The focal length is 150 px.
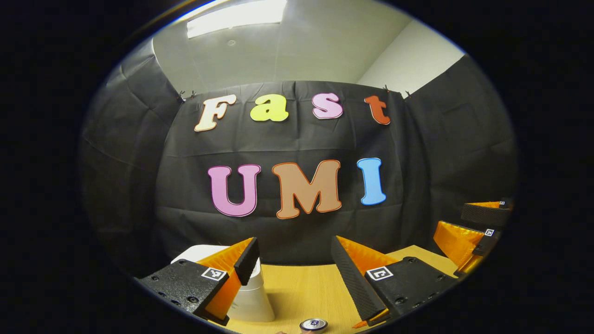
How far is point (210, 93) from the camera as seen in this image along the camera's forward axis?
2.605 feet

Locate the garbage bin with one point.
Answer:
(250,297)

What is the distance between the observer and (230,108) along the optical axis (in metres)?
0.759

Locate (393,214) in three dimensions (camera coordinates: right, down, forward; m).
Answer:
(0.499, 0.268, 0.607)

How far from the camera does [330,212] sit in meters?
0.672

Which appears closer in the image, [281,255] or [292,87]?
[281,255]

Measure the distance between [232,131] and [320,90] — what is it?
1.978 feet

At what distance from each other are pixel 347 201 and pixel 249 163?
52.2cm

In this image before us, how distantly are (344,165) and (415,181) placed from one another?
1.387 feet

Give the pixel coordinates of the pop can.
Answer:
[313, 324]

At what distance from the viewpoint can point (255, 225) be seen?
2.099ft

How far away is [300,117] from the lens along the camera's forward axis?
29.61 inches

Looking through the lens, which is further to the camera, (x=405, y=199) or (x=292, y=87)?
(x=292, y=87)

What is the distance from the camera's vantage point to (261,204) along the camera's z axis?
65.3 centimetres

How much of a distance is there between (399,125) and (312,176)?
621 millimetres

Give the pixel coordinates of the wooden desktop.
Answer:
(301,288)

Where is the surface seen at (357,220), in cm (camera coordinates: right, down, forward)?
(30.8, 30.0, 66.5)

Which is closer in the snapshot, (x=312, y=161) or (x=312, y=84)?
(x=312, y=161)

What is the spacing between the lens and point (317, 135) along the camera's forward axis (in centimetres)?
72.0

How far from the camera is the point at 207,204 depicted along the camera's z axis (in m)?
0.642
